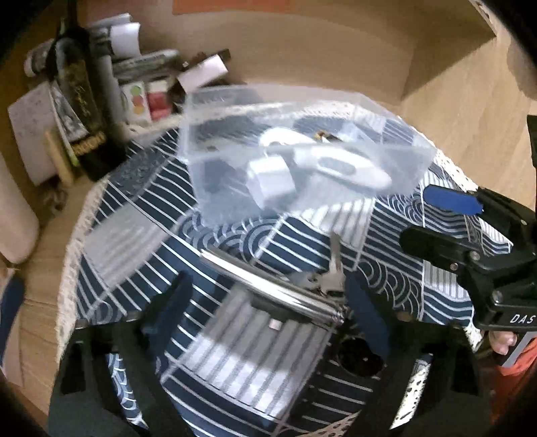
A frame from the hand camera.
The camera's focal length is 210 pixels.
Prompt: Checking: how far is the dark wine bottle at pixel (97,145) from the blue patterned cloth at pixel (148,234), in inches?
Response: 5.8 in

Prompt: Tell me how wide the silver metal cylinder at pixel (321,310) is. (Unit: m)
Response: 0.015 m

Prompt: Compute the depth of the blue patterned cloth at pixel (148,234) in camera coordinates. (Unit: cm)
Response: 15.7 cm

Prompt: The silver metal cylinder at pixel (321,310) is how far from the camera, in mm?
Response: 114 mm

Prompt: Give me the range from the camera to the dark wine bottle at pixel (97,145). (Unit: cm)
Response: 17.6 cm

